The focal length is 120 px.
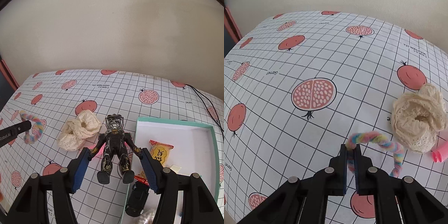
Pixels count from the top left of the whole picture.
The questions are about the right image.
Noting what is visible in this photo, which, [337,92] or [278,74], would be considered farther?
[278,74]

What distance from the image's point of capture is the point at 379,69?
7.53 inches

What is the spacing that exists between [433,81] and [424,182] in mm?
202

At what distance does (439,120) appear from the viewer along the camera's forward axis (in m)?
0.11

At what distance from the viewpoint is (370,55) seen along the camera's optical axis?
0.675 feet

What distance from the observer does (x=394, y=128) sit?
137 mm

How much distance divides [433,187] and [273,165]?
0.25 meters

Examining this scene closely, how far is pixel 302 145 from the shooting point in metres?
0.15

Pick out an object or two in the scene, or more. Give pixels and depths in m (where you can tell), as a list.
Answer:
- pomegranate-print tablecloth [292, 63]: 0.213 m
- pastel twisted hair tie [375, 138]

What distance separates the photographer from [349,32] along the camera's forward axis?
0.24 m

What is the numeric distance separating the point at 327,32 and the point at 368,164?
0.30 metres

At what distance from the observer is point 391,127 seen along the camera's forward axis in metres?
0.15

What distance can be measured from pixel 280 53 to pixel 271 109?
0.15 metres

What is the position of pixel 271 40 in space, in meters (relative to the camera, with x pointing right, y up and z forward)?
(-0.201, 0.216, 0.267)

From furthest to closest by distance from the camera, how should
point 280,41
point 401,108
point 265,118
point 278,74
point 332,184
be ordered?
point 280,41 > point 278,74 > point 265,118 > point 401,108 > point 332,184

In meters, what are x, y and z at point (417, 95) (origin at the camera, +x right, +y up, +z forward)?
(0.109, 0.024, 0.130)

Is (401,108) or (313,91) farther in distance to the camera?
(313,91)

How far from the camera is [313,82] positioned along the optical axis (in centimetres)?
18.9
